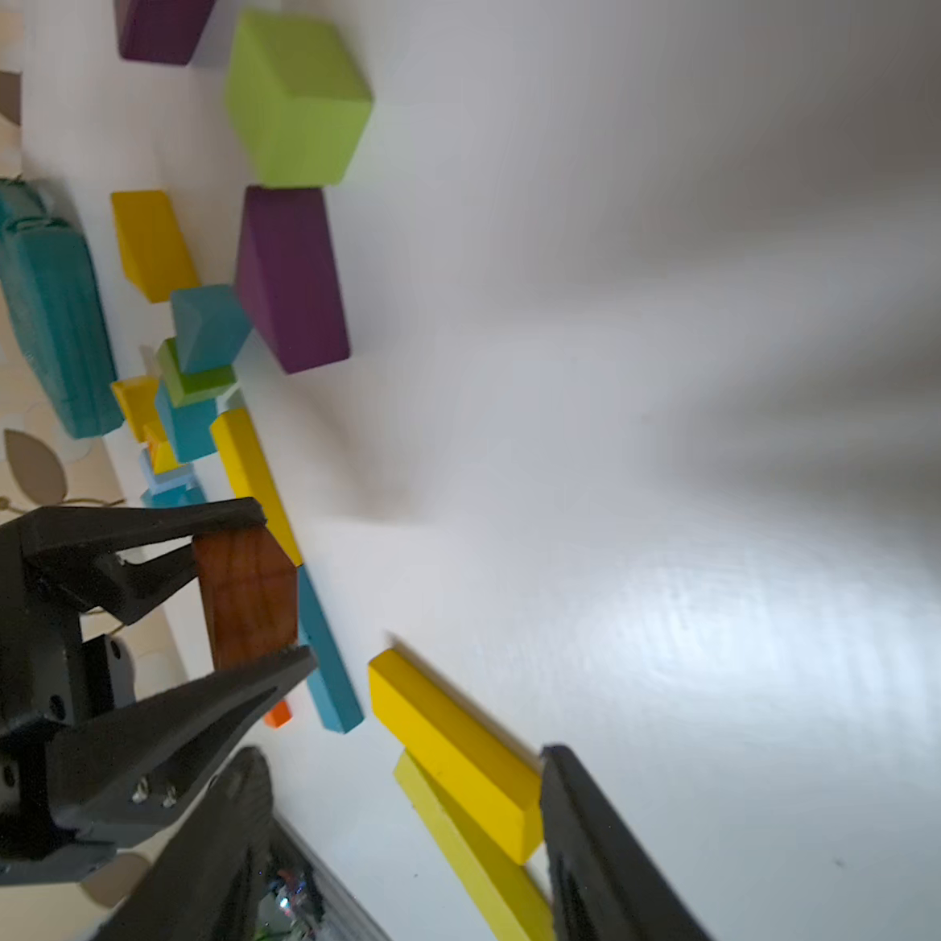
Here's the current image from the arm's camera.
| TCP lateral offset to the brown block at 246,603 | left 5.6 cm |
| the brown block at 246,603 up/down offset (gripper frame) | down 4.1 cm |
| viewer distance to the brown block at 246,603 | 20.0 cm |
